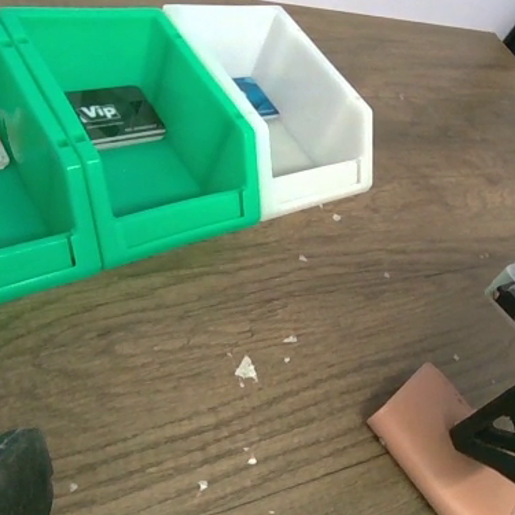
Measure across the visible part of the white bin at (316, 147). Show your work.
Actual size ≈ 18.8 cm
Edge pixels: (242, 6), (334, 200)
Size in the image = sqrt((334 - 242)^2 + (200 - 6)^2) = 215 px
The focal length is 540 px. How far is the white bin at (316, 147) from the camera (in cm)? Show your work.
Depth = focal length * actual size / size in the image = 540 * 18.8 / 215 = 47.2 cm
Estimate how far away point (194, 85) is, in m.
0.394
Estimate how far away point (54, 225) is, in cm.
33.3
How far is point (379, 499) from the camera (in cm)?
33.5
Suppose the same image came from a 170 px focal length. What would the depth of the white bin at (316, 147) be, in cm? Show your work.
Depth = focal length * actual size / size in the image = 170 * 18.8 / 215 = 14.9 cm
